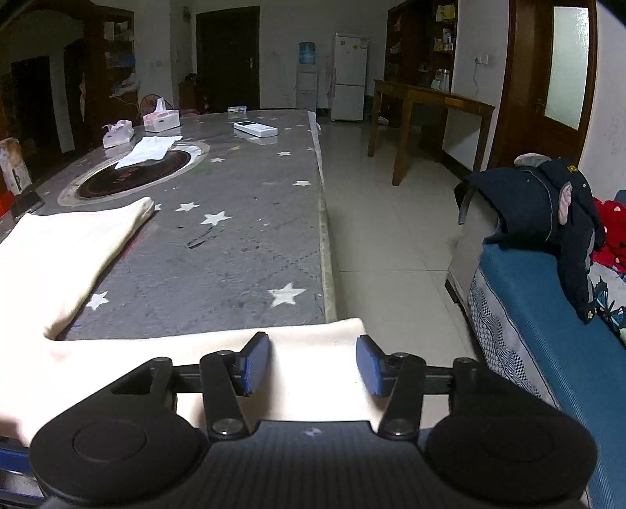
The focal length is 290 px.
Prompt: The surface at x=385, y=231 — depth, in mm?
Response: Roughly 1546 mm.

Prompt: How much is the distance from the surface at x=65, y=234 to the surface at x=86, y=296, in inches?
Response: Roughly 6 in.

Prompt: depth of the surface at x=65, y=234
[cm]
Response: Roughly 25 cm.

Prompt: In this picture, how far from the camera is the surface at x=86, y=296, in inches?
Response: Roughly 7 in.

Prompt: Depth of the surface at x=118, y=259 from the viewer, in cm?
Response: Roughly 23 cm.

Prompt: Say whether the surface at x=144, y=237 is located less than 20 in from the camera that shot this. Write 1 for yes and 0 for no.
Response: 1

